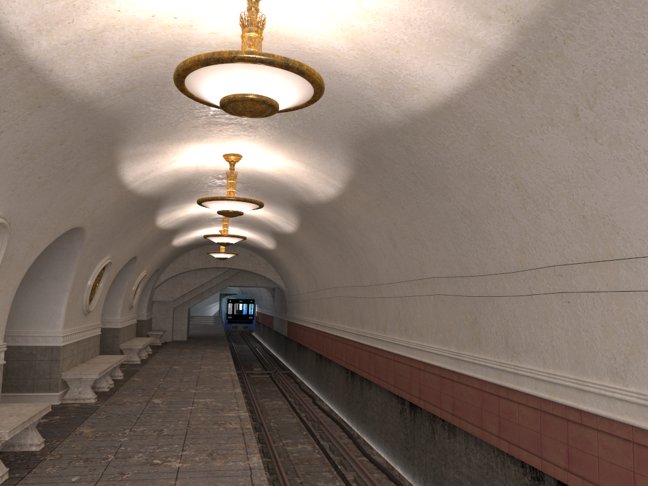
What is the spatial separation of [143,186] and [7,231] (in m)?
3.42

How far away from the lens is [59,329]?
9.58 metres

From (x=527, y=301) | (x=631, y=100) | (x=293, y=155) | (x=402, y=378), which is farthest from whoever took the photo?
(x=402, y=378)

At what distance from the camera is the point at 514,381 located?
18.8ft

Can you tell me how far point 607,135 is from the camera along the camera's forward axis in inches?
143

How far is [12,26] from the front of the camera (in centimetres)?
357

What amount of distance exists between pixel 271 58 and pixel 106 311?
13.7 m

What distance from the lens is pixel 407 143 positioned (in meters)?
5.82

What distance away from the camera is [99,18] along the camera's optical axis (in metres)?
3.94

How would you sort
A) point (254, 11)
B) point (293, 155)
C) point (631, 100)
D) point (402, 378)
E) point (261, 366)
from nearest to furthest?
1. point (631, 100)
2. point (254, 11)
3. point (293, 155)
4. point (402, 378)
5. point (261, 366)

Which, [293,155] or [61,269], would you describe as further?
[61,269]

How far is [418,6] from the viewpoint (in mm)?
3785

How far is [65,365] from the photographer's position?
9863mm

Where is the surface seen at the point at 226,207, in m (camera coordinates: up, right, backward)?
(0.53, -1.44, -8.24)

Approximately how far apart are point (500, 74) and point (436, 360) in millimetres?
4715

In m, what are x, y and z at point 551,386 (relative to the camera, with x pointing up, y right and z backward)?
(-1.30, 2.07, -5.10)

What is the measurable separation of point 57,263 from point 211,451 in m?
4.60

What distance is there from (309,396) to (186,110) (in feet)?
39.0

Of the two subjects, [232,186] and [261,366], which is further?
[261,366]

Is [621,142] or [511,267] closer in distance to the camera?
[621,142]

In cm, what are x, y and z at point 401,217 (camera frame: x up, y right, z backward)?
(35, 104, -756)

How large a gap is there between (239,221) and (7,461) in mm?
10019

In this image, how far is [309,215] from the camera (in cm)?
1133
